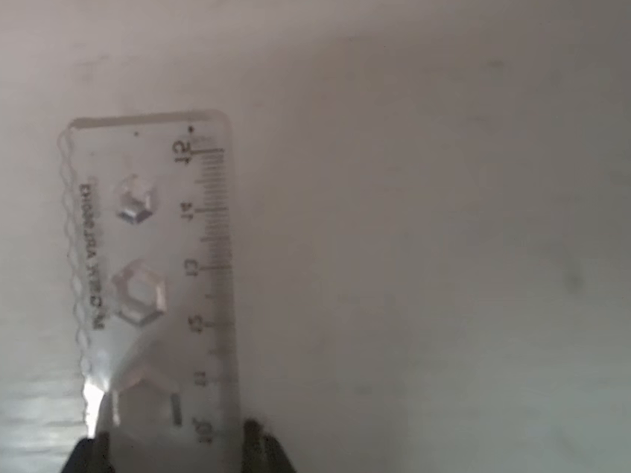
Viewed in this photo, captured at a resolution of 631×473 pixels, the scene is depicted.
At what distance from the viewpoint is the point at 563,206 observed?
0.337ft

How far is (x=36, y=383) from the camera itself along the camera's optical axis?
3.62 inches

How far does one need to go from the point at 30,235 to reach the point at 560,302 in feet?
0.317

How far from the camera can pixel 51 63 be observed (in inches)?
3.12

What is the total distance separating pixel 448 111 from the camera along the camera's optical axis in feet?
0.314

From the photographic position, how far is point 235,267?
9.4 centimetres

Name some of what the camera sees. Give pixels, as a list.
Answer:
- clear stencil ruler (155, 267)

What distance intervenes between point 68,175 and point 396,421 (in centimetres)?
7.5

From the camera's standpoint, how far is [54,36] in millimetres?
78

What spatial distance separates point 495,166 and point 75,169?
7.4 centimetres

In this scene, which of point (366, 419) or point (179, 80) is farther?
point (366, 419)

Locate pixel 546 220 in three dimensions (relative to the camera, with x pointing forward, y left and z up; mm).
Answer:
(103, -38, 4)

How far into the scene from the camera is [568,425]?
4.39 inches

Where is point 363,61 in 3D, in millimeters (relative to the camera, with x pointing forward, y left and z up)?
(91, -8, 29)

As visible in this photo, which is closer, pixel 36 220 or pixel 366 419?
pixel 36 220

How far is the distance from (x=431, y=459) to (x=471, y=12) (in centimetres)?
7.6

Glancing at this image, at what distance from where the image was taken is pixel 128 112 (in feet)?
0.277
